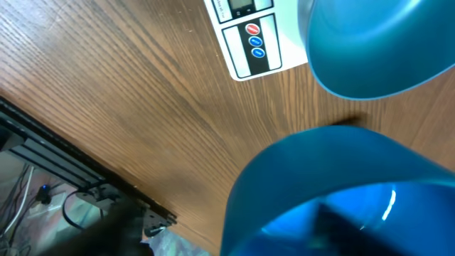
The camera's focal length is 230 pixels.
To center the white scale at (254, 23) on the tool axis, the gripper moves 2.7 cm to the right and 6.5 cm up.
The white scale lies ahead of the gripper tips, along the gripper axis, by 18.8 cm.
